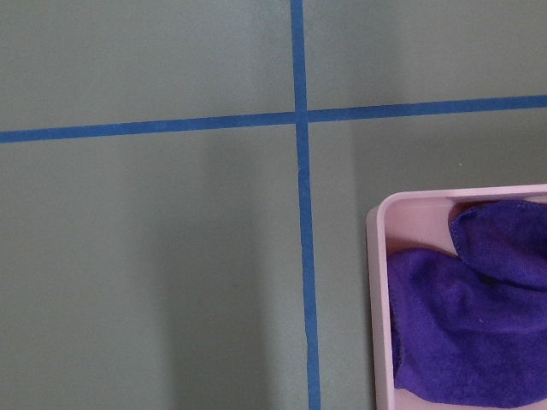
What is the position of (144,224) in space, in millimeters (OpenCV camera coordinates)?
(-112, 18, 342)

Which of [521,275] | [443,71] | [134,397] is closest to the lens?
[521,275]

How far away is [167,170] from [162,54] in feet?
0.329

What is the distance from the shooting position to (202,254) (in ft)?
1.112

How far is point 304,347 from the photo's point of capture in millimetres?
333

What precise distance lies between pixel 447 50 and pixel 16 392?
0.476 meters

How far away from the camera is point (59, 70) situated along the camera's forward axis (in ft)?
1.141

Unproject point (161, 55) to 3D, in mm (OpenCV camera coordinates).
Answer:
(-97, -128, 341)

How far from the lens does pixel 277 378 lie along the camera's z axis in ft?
1.098

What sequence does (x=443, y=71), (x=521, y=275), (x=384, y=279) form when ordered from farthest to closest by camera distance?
(x=443, y=71) > (x=521, y=275) > (x=384, y=279)

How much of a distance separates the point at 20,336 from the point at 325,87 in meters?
0.345

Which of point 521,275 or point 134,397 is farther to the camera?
point 134,397

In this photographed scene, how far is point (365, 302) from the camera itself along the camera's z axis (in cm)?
32.9

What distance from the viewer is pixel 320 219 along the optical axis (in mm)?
331

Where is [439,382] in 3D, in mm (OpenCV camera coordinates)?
(127, 138, 304)

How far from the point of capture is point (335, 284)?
1.084ft

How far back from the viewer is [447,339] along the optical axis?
1.009ft

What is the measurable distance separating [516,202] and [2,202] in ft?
1.426

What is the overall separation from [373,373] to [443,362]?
0.184ft

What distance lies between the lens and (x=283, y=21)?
0.332 m

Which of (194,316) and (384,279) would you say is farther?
(194,316)

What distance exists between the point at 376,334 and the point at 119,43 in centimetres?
32.4

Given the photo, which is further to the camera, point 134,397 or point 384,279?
point 134,397
